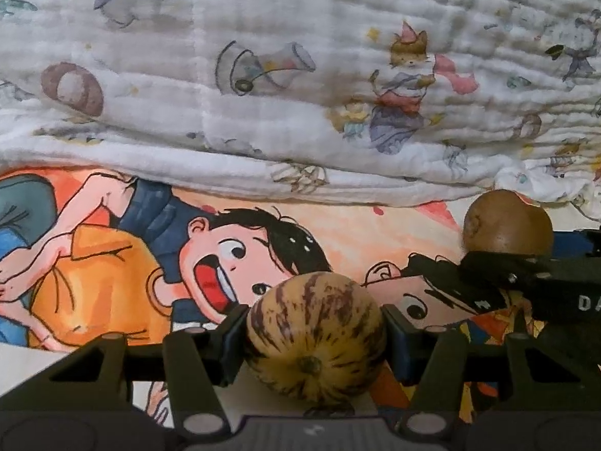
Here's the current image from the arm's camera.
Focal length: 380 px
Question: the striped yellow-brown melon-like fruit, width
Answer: ~0.046 meters.

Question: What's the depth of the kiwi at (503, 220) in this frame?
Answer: ~0.197 meters.

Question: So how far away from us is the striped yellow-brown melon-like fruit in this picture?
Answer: ~0.115 meters.

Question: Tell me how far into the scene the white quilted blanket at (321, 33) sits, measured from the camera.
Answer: ~0.165 meters.

